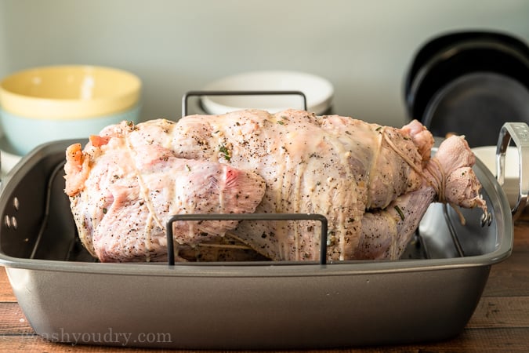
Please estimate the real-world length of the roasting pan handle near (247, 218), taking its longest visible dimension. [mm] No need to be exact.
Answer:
125 mm
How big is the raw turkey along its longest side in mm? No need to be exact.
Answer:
353 mm
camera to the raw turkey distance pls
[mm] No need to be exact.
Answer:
845 mm
